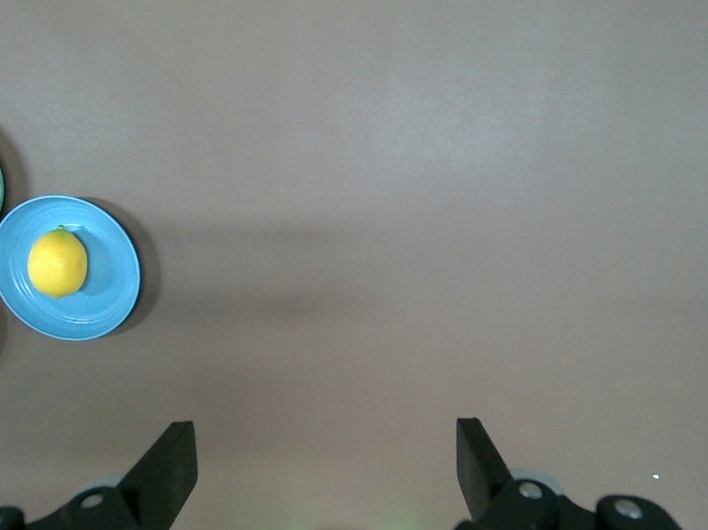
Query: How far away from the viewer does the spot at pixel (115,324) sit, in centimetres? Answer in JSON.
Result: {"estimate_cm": 60.5}
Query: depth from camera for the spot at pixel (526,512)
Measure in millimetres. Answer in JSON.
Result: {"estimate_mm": 97}
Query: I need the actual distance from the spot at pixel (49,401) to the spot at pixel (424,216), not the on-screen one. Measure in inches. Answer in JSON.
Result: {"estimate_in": 24.2}
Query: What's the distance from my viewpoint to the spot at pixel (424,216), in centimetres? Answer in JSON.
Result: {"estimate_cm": 59.0}
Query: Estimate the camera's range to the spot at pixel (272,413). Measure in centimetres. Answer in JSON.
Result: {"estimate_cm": 65.6}
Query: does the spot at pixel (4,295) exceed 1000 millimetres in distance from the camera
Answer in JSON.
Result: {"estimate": false}
